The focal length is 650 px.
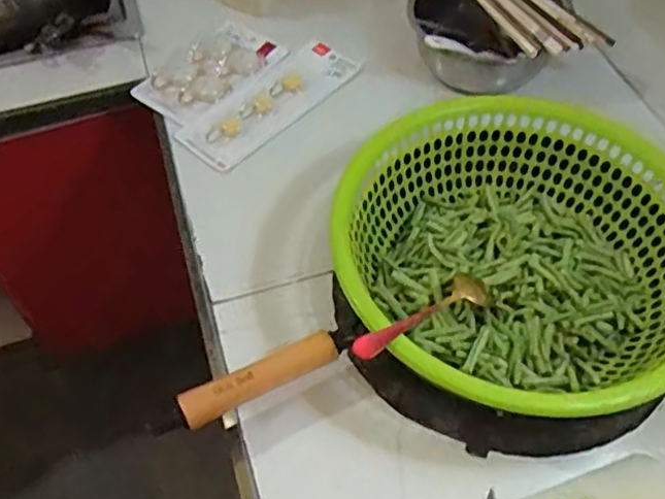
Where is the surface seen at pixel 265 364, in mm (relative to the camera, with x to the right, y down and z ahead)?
(-60, 102, 577)

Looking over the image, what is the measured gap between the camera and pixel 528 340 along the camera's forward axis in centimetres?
61.2

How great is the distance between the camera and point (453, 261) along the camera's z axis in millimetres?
641

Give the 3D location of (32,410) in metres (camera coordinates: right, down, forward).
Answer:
(-0.688, 0.370, 1.479)

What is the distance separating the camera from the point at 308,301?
678 mm

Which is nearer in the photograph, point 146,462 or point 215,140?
point 215,140

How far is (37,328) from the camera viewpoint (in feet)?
4.605

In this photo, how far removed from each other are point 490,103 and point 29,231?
891 millimetres

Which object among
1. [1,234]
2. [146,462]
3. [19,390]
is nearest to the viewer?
[1,234]

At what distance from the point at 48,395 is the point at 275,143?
99.5 centimetres

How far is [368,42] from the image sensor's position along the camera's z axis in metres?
1.065

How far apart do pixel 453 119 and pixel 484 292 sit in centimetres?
20.1

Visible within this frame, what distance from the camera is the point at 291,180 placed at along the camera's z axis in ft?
2.557

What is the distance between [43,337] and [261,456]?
3.296 ft

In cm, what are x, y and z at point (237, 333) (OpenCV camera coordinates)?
(-9.8, 8.7, 67.0)

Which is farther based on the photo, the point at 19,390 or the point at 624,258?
the point at 19,390

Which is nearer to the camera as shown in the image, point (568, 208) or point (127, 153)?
point (568, 208)

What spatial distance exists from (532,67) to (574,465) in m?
0.495

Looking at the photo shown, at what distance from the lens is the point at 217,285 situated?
2.298 ft

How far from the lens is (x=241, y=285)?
69.8 centimetres

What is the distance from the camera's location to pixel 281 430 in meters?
0.613

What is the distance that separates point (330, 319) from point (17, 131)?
0.577 m

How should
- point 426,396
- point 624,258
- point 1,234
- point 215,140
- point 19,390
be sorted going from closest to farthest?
point 426,396, point 624,258, point 215,140, point 1,234, point 19,390
